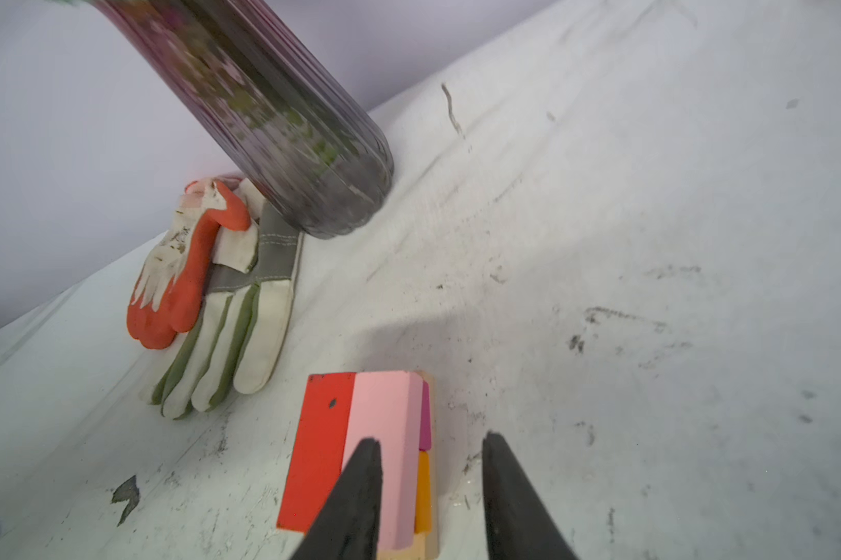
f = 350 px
Switching this landscape shot to portrait by rotating it 90 degrees to the left, is the orange glove below or above the pink bar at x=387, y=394?
Below
Suppose a grasp at the current spot misses the orange glove. Seen from the camera, which side of the empty grasp is the orange glove on, right or left?
Left
Which would a lidar pulse from the camera bounce back from sooner: the pink bar or the orange glove?
The pink bar
